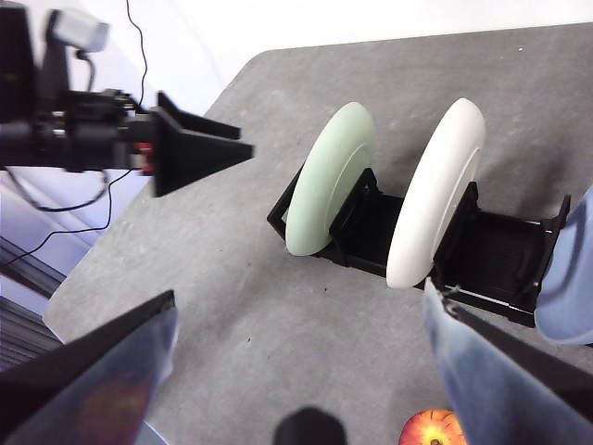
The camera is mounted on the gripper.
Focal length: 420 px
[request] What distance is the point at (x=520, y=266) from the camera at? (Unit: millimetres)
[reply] 445 mm.
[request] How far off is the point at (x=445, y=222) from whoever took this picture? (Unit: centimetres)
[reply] 38.6 cm.
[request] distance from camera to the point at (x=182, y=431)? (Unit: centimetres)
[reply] 51.4 cm.
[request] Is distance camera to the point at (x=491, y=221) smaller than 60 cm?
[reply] Yep.
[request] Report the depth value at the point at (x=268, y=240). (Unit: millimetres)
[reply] 651 mm.
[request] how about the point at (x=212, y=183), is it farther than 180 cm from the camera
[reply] Nope.
